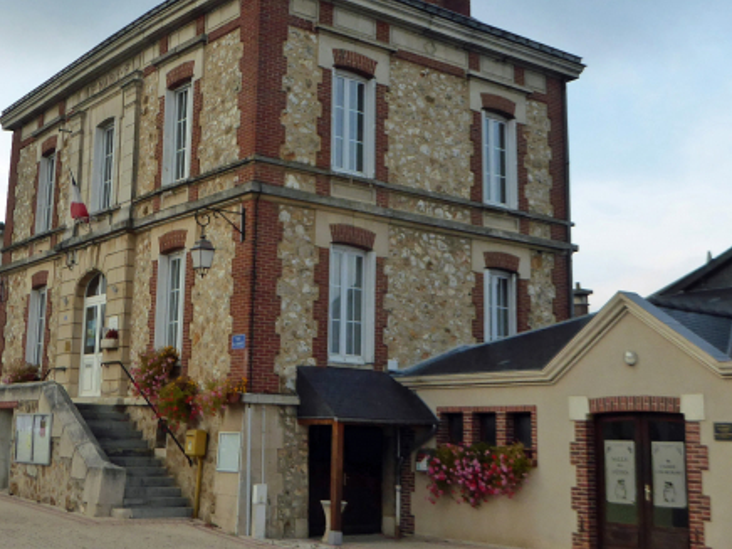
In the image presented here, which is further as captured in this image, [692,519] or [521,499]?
[521,499]

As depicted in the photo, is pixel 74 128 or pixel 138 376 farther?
pixel 74 128

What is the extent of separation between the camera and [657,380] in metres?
13.2

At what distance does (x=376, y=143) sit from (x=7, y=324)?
1080cm

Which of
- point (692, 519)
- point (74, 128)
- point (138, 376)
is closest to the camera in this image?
point (692, 519)

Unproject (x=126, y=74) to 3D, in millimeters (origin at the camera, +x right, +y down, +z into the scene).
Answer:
(-4610, -3863, 19930)

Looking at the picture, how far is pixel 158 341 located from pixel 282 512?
420cm

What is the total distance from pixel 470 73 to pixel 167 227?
6377mm

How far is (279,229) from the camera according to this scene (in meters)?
16.2

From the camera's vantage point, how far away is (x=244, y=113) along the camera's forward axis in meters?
16.4

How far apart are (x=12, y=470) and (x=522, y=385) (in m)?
10.0

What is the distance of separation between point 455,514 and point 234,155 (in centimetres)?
666

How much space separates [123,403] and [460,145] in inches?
303

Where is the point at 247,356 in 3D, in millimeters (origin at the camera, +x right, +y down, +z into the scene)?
(-1761, 1222, 15537)

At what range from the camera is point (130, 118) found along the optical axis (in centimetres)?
1954

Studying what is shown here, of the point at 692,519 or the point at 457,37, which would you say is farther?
the point at 457,37

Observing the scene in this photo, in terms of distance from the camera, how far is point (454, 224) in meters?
18.4

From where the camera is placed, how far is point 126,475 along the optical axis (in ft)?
54.0

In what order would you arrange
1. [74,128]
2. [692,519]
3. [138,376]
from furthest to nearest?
[74,128]
[138,376]
[692,519]

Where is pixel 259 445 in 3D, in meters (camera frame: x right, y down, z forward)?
(-1.57, 2.52, 15.42)

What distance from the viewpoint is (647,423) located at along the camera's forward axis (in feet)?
44.1

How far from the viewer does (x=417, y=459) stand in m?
16.6

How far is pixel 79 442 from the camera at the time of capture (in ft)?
55.3
